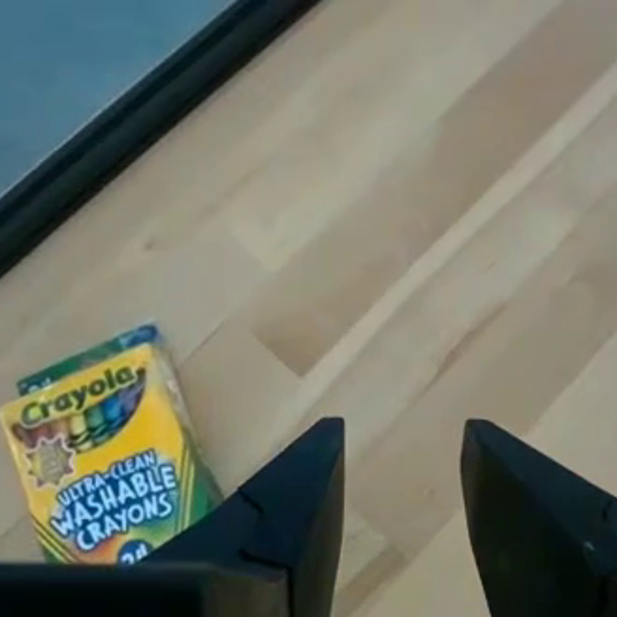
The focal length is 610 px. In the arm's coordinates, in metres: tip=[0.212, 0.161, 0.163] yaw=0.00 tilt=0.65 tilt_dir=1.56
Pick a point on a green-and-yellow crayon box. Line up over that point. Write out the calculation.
Green-and-yellow crayon box: pixel (100, 469)
Where the gripper would land: (371, 501)
Gap right in the image ~ -0.113 m
Gap up in the image ~ 0.011 m
Image right, in the arm's axes = (cos(yaw), sin(yaw)) = (cos(0.00), sin(0.00)) = (1.000, 0.000)
Image up, in the arm's axes = (-sin(yaw), cos(yaw)) = (0.000, 1.000)
Move = gap right * image right + gap up * image up = -0.113 * (1.000, 0.000) + 0.011 * (0.000, 1.000) = (-0.113, 0.011) m
Target = tip + move = (0.212, 0.161) + (-0.113, 0.011) = (0.099, 0.172) m
Length of the move = sqrt((-0.113)**2 + 0.011**2) = 0.114 m
Lined up before the move (within 0.02 m)? 0.114 >= 0.02, so no
